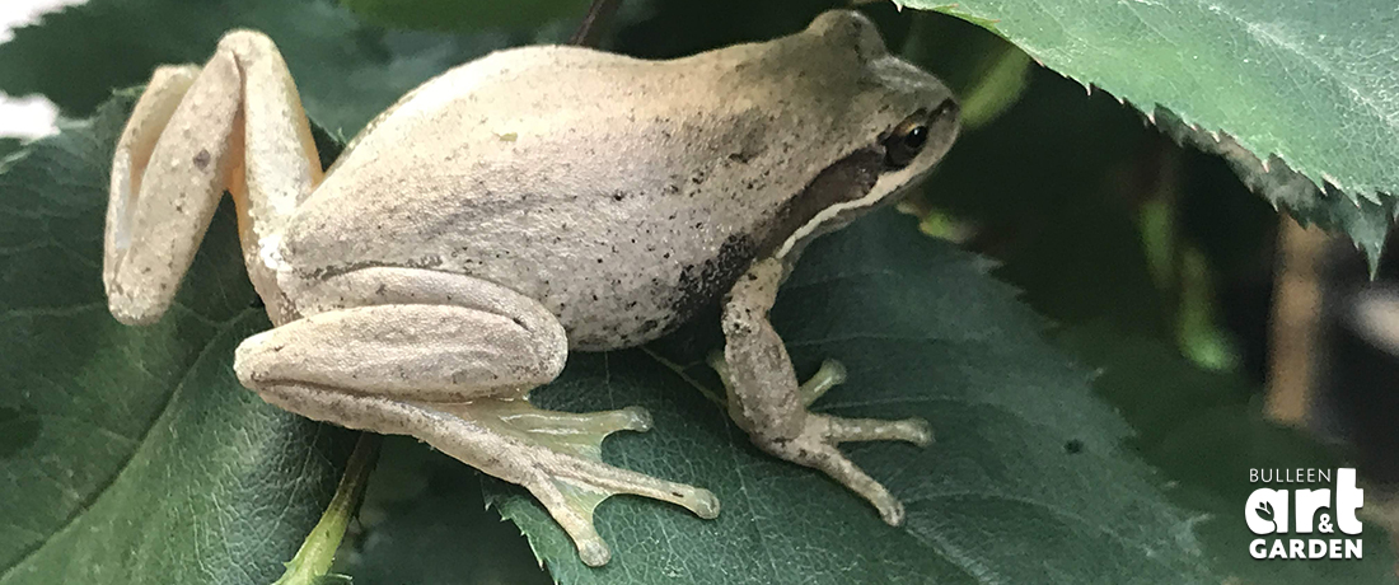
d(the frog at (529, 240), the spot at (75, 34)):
4.2 cm.
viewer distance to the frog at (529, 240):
6.1 cm.
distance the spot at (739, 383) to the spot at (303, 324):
2.4 cm.
